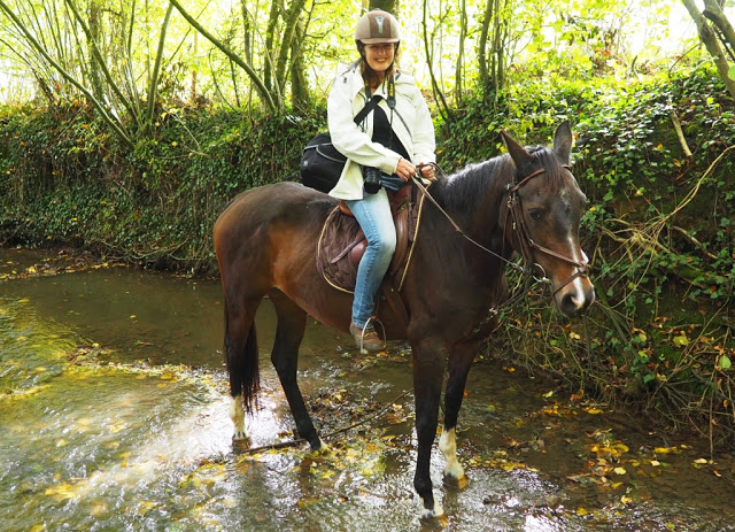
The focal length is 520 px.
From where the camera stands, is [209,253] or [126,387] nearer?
[126,387]

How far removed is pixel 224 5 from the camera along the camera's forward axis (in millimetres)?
11312

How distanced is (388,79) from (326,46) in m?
6.94

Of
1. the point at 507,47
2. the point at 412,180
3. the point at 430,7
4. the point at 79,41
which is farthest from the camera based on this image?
the point at 79,41

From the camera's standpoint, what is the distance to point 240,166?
9.38 meters

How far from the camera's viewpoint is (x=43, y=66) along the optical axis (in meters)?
12.1

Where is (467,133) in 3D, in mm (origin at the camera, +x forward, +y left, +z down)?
(6387, -1238, -1627)

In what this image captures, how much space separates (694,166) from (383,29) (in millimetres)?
3047

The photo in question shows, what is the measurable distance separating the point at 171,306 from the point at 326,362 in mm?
3415

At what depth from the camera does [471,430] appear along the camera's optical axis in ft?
14.3

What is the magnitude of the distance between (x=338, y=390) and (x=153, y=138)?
810cm

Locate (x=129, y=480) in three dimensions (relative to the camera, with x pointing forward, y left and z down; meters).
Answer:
(3.66, 1.68, 1.52)

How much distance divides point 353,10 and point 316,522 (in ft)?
29.3

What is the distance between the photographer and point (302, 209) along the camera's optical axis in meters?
4.10

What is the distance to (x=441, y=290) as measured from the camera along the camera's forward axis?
3.15 meters

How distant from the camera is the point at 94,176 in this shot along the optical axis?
12.0m

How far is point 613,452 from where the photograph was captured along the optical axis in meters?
3.90

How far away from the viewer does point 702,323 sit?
4.22 m

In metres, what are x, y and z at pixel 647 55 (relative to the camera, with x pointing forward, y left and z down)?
(7.45, -4.02, -3.02)

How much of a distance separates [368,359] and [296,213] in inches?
97.3

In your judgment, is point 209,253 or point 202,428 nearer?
point 202,428

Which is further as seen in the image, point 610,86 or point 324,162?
point 610,86

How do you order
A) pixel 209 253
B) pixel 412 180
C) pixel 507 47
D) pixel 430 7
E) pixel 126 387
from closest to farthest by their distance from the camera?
pixel 412 180 < pixel 126 387 < pixel 507 47 < pixel 430 7 < pixel 209 253
